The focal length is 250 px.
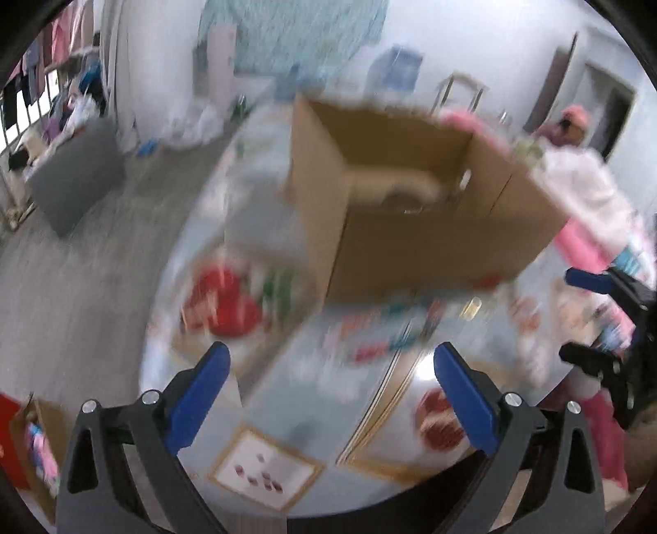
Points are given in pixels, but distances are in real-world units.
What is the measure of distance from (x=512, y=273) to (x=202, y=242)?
0.326 meters

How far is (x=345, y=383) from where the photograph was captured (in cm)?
16.1

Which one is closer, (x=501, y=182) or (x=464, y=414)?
(x=464, y=414)

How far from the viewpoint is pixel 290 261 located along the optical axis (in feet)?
0.703

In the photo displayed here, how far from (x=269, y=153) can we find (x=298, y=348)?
0.276m

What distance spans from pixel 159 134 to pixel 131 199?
1.890 feet

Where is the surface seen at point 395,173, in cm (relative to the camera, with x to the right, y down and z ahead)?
(9.3, -14.4, 32.0)

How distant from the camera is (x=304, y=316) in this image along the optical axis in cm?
18.6

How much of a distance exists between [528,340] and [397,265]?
0.632 ft

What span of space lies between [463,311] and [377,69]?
6.070 ft

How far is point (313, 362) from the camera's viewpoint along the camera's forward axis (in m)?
0.167

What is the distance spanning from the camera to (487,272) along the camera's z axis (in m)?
0.204

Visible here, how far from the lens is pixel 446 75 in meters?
1.290

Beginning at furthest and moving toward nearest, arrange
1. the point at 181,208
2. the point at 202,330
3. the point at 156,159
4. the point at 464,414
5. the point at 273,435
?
1. the point at 156,159
2. the point at 181,208
3. the point at 202,330
4. the point at 273,435
5. the point at 464,414

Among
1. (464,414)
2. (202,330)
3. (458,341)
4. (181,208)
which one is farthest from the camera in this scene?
(181,208)

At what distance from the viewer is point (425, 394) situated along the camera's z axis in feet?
0.530

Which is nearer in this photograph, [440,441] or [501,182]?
[440,441]

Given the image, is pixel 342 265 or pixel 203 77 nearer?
pixel 342 265

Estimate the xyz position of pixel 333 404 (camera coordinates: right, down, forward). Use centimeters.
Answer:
(0.4, 8.3, 15.2)

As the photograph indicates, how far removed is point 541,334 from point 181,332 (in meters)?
0.357

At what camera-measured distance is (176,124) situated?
1006 mm

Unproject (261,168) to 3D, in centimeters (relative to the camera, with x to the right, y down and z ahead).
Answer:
(-8.5, -13.9, 29.4)

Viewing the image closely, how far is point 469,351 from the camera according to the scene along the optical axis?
187mm
